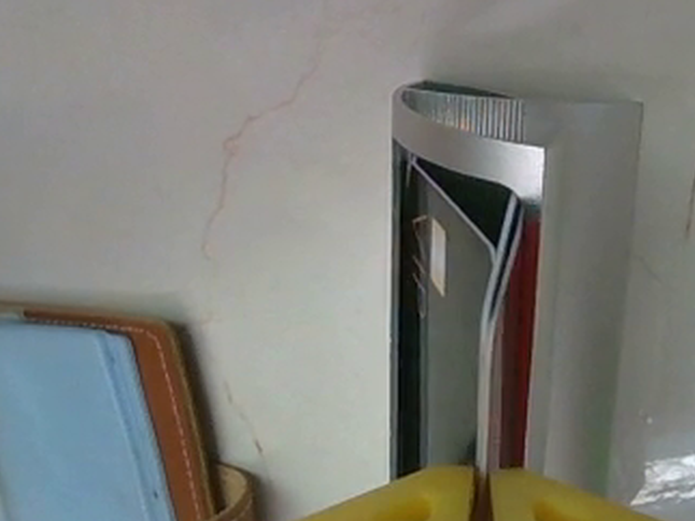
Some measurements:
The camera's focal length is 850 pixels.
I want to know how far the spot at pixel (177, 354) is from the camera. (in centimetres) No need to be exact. 22 cm
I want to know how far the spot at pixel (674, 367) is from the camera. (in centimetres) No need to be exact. 15 cm
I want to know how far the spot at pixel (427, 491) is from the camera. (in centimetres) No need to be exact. 8 cm
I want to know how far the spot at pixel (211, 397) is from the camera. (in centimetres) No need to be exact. 22 cm
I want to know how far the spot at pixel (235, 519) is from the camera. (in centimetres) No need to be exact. 22 cm
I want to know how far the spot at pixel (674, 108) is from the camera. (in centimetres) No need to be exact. 14 cm
